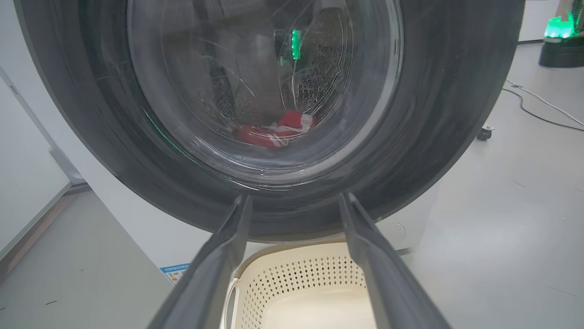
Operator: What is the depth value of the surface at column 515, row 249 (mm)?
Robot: Approximately 585 mm.
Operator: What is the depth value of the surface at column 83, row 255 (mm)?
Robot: Approximately 509 mm.
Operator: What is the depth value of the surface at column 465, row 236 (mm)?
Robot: Approximately 625 mm.
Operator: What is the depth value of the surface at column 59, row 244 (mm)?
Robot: Approximately 527 mm.
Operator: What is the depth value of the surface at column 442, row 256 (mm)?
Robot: Approximately 571 mm.
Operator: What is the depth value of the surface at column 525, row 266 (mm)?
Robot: Approximately 546 mm.
